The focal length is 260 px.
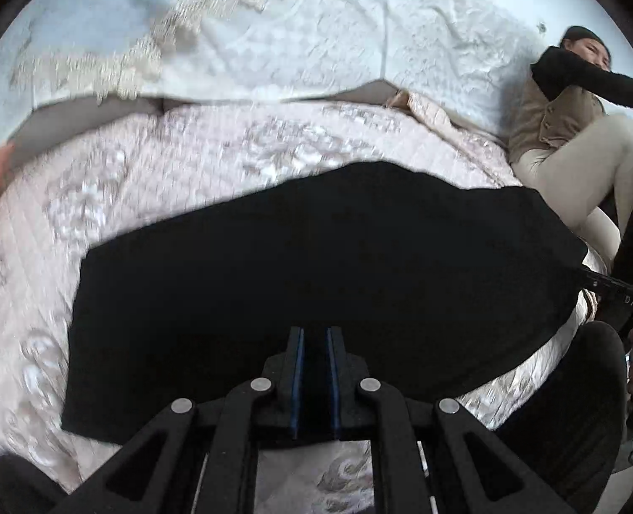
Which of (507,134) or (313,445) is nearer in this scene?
(313,445)

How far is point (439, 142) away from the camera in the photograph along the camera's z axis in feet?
1.359

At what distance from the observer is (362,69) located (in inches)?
17.40

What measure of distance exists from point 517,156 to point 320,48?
554 mm

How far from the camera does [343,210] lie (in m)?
0.217

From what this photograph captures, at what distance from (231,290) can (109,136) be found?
1.480 feet

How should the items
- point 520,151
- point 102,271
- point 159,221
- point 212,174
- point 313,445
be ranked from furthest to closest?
point 520,151 > point 212,174 > point 159,221 > point 102,271 > point 313,445

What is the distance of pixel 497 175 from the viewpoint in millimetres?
370

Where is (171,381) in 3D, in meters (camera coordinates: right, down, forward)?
(-0.080, 0.068, 0.115)

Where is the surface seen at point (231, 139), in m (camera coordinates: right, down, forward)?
(-0.115, -0.160, 0.312)

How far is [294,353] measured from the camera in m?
0.096

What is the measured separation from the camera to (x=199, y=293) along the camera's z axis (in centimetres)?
15.3

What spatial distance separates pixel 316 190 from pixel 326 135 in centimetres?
16.7

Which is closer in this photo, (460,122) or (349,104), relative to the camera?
(349,104)

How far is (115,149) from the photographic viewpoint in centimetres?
30.6

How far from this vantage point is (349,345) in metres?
0.142

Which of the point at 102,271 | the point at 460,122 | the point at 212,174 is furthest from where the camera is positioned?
the point at 460,122

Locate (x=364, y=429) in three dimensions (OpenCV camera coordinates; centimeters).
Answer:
(1.4, 5.0, 6.2)

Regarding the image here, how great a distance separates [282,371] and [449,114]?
724mm

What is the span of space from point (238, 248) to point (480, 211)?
253 millimetres

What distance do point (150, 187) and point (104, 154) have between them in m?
0.188

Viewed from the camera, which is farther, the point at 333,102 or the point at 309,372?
the point at 333,102

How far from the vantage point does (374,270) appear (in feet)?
0.588
